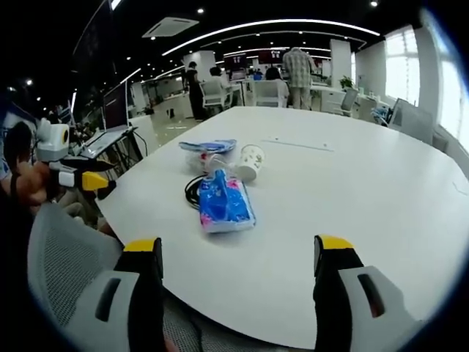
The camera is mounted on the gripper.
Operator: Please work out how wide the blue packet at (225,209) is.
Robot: 0.099 meters.
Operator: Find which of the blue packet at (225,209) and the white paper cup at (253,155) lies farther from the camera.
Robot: The white paper cup.
